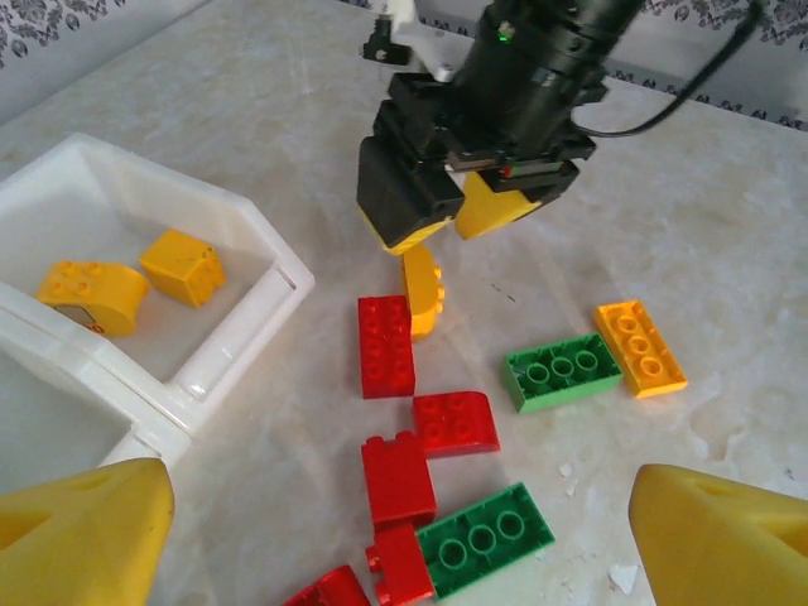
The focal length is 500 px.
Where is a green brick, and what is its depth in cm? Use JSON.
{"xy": [472, 543], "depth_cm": 24.1}
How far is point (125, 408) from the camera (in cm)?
23.7
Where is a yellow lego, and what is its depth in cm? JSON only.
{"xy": [183, 268], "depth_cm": 31.5}
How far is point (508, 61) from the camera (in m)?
0.212
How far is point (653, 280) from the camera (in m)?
0.360
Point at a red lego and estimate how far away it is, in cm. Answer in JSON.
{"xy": [385, 340], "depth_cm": 30.6}
